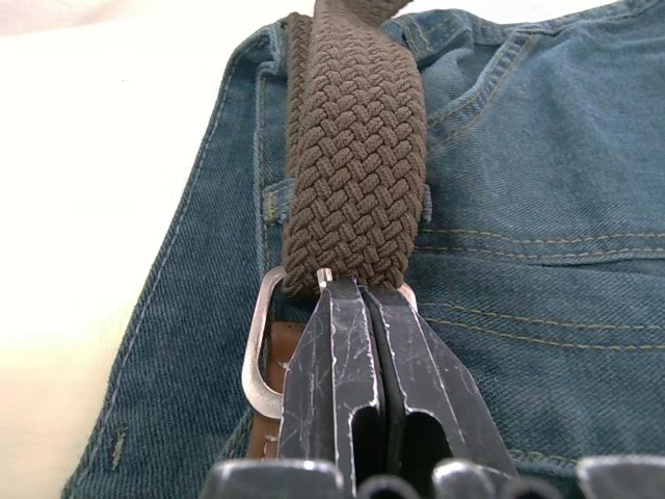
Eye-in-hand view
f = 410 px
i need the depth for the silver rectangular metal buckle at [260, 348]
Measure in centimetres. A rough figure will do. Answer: 10cm
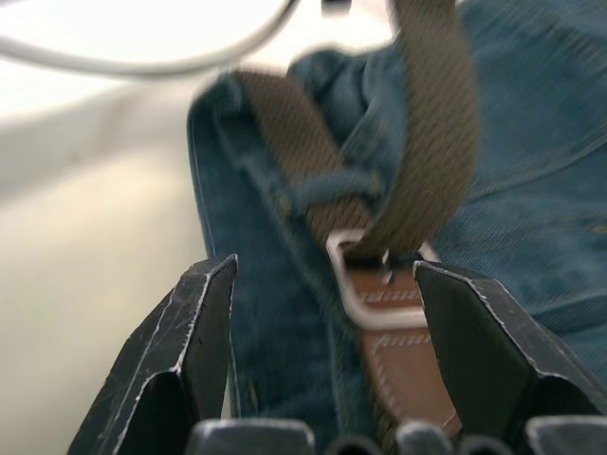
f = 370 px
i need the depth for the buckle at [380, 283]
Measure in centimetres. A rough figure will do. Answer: 11cm
